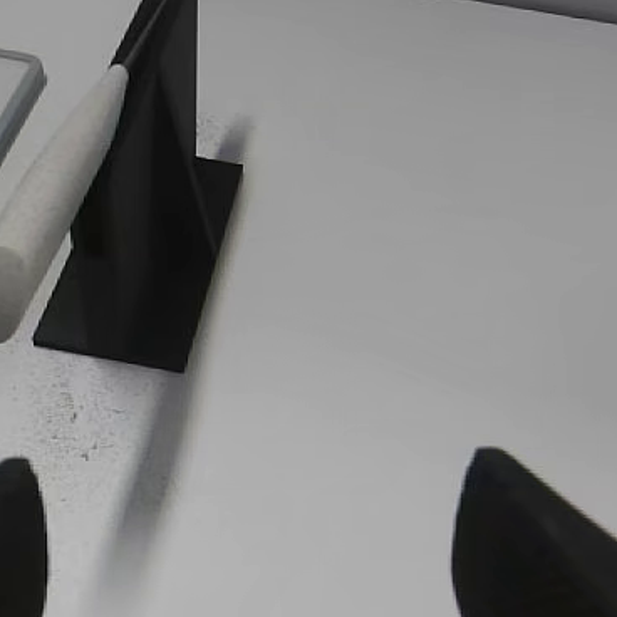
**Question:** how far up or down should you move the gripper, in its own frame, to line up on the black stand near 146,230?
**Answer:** Move the gripper 4 cm down.

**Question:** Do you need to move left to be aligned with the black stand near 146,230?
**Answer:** yes

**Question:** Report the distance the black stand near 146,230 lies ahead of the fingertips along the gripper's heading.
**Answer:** 29 cm ahead.

